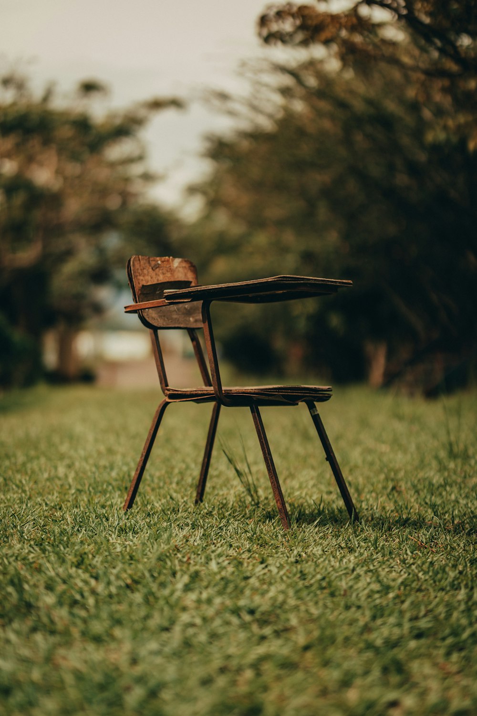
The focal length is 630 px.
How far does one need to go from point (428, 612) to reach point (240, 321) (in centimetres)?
1296

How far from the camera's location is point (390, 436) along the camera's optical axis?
234 inches

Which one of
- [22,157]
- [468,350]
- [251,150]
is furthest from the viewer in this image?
[22,157]

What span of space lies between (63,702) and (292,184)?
10.5 m

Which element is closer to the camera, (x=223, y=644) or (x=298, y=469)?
(x=223, y=644)

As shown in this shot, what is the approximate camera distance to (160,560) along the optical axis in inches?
96.1

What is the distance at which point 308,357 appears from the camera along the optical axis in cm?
1517

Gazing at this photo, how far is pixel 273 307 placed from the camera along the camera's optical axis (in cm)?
1330

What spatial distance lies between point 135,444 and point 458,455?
2664mm

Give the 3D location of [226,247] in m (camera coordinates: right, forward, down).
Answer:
(-0.35, 18.05, -3.13)

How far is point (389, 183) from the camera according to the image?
29.8 ft

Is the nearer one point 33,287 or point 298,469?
point 298,469

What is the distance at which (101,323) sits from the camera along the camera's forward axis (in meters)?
38.0

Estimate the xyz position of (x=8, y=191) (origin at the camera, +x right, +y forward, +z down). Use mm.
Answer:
(-5891, 16234, -4255)

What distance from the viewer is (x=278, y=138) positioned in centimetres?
1070

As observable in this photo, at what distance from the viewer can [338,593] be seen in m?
2.25

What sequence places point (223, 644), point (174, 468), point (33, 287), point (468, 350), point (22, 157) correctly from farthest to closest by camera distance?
point (33, 287) → point (22, 157) → point (468, 350) → point (174, 468) → point (223, 644)

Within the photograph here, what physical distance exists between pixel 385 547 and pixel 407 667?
0.91m

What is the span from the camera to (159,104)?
1752 cm

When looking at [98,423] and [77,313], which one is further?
[77,313]

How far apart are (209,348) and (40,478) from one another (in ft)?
6.07

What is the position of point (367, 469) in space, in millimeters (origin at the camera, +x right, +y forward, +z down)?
(908, 4480, 790)

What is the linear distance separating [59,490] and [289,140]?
8317 mm
